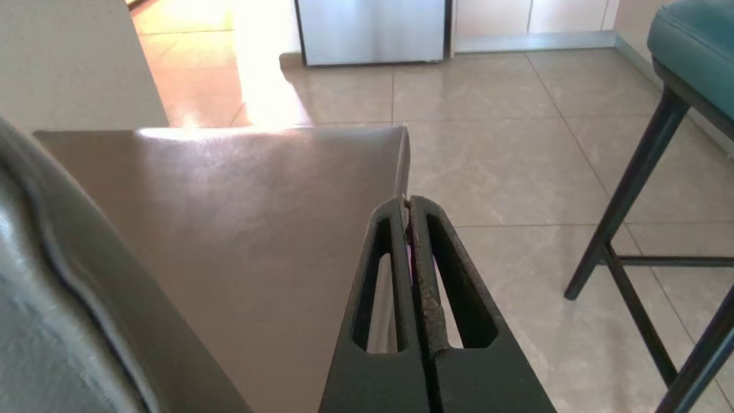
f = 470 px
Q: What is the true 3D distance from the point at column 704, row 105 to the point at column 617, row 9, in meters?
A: 1.800 m
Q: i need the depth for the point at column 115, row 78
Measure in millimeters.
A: 911 mm
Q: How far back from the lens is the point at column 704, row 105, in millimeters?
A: 546 mm
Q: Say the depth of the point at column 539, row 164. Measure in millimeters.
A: 1445 mm
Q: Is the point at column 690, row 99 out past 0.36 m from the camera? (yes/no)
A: Yes
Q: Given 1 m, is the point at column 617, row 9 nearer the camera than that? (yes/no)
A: No
